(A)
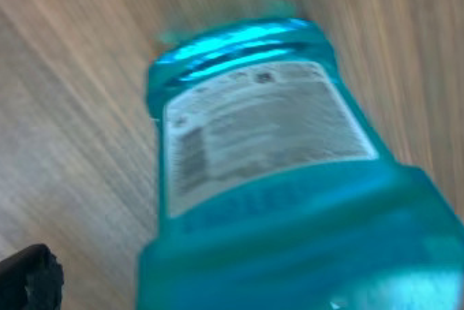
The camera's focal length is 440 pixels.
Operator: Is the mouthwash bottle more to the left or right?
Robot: right
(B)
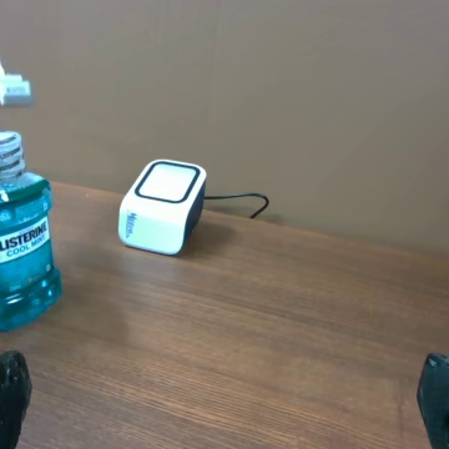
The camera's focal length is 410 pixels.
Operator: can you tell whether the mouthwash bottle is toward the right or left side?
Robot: left
